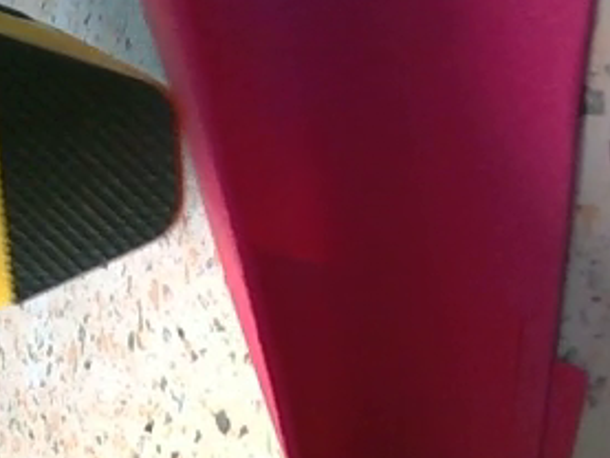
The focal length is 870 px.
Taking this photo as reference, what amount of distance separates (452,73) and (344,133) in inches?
0.60

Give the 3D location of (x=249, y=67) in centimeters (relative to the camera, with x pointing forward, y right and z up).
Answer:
(10.9, -0.7, 2.0)

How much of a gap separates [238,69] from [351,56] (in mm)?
19

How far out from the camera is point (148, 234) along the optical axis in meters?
0.091

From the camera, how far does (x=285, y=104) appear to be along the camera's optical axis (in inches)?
4.09

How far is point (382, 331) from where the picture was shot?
0.094 meters

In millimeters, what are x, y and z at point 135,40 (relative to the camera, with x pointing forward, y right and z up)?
(151, -30, 33)

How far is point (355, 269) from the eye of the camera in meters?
0.096

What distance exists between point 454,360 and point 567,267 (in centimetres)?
1.5

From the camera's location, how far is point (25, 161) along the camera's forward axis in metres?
0.090

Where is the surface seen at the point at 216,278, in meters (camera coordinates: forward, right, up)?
(0.129, -0.013, -0.007)

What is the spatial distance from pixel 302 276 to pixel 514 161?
1.16 inches

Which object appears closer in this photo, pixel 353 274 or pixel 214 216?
pixel 353 274

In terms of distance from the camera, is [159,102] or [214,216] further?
[214,216]

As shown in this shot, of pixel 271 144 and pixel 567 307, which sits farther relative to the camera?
pixel 271 144

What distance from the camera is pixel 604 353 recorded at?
7.8 centimetres

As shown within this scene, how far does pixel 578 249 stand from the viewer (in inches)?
3.16

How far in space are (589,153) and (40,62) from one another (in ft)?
0.181

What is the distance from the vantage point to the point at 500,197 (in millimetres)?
84

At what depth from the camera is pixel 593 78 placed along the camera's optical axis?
0.259ft

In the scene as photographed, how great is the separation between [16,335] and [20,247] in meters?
0.112
